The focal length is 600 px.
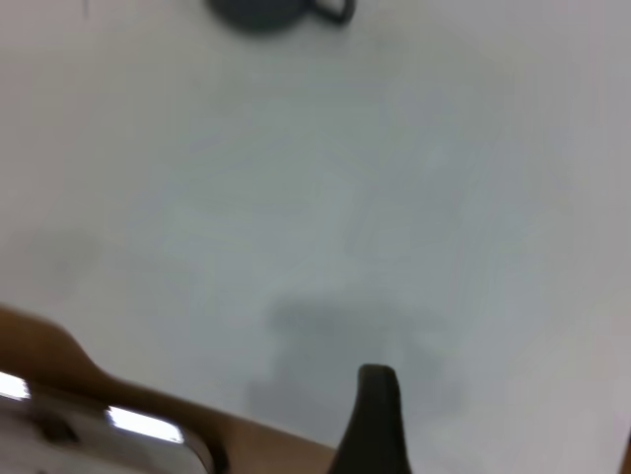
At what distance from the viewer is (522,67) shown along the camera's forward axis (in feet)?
1.73

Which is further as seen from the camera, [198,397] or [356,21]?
[356,21]

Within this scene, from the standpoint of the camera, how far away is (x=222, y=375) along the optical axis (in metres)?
0.46

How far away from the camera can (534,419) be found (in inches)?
19.42

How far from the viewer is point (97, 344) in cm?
45.5

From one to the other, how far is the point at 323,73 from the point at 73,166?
21.4 centimetres

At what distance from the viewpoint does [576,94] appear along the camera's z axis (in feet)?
1.74

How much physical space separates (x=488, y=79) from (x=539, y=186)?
0.10m

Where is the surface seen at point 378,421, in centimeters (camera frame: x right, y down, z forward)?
(1.1, 3.0, 10.0)

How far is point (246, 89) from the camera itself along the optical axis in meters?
0.49

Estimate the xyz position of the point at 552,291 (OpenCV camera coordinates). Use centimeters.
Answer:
(20.3, 4.2, 50.6)

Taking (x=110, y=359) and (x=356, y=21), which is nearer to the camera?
(x=110, y=359)

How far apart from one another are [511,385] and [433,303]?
92mm

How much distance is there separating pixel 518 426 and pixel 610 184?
0.22 m

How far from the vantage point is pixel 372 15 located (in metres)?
0.52

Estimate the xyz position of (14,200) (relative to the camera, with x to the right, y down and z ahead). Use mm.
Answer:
(-225, -31, 460)

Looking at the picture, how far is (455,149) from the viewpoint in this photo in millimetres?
509

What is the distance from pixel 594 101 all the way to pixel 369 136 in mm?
205

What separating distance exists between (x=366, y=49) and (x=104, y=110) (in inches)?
8.69

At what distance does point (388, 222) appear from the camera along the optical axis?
495 mm

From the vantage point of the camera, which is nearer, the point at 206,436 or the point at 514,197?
the point at 206,436
